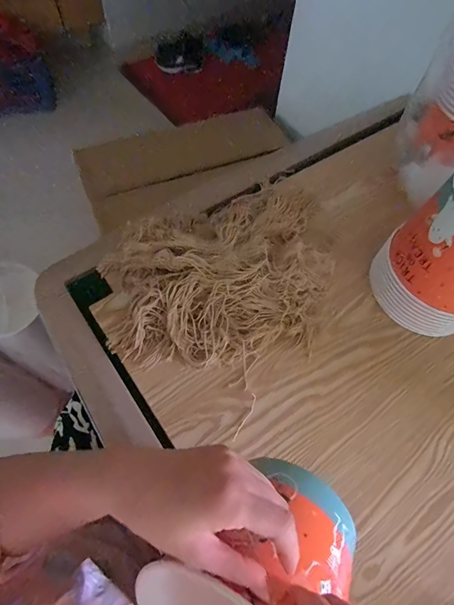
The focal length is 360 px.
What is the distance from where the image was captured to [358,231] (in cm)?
61.5

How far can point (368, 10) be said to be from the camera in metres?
1.02

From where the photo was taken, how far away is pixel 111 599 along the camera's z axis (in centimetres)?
38.3

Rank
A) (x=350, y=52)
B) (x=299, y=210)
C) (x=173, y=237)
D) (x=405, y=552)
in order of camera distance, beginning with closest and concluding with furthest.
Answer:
(x=405, y=552) → (x=173, y=237) → (x=299, y=210) → (x=350, y=52)

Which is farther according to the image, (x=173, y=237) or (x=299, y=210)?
(x=299, y=210)

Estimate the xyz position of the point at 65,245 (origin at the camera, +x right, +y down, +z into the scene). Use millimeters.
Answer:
(-307, -109, 691)

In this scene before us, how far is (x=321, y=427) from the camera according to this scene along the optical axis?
46.0cm

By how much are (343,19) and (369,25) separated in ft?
0.24

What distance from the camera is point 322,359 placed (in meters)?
0.50

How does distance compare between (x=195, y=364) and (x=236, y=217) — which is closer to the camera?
(x=195, y=364)

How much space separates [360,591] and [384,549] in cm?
4.9

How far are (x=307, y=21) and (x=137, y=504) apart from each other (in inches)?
50.66

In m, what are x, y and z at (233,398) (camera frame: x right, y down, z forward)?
(0.009, 0.125, 0.473)

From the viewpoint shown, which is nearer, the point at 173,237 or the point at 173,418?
the point at 173,418

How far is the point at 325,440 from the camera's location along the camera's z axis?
45.3 centimetres

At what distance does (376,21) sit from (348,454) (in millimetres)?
1174

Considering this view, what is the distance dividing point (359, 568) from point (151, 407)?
295mm

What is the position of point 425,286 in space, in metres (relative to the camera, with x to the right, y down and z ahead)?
(0.253, -0.021, 0.462)

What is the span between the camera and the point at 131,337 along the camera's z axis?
0.49 m

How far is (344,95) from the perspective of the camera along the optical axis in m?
1.17

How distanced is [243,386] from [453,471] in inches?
10.83

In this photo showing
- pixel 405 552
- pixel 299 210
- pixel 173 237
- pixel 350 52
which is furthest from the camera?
pixel 350 52

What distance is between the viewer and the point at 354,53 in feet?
3.57
